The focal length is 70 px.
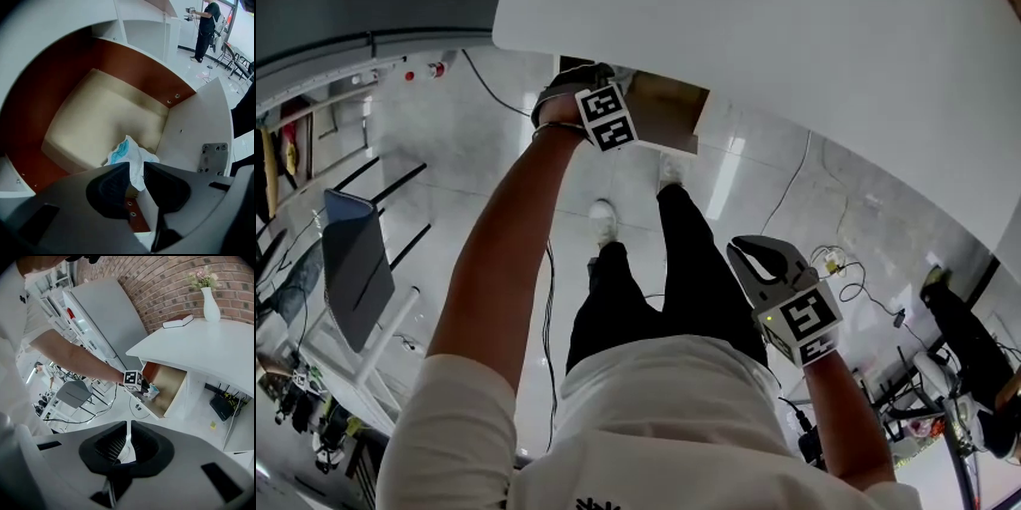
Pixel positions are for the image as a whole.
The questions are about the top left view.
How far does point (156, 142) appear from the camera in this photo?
19.6cm

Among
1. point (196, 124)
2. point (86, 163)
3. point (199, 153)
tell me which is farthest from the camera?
point (86, 163)

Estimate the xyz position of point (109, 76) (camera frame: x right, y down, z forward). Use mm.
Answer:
(-52, -143, 191)

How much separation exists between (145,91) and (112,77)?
0.102 metres

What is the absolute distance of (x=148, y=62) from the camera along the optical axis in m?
0.118

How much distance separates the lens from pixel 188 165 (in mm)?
88

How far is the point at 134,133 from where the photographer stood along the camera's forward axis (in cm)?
19.5

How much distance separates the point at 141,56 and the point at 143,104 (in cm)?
11.8

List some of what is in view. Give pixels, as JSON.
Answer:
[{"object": "screwed metal plate", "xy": [214, 156]}, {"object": "person", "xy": [206, 25]}]

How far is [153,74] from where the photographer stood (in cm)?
13.7

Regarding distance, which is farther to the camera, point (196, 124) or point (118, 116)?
point (118, 116)

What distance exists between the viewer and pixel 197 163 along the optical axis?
0.073 metres

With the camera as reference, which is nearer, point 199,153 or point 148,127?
point 199,153

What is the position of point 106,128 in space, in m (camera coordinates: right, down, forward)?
(-0.051, 0.004, 0.189)

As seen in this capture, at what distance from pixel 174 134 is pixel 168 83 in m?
0.118

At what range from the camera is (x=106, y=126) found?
190 mm

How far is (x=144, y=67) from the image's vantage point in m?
0.132

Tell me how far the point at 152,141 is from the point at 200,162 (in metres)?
0.132
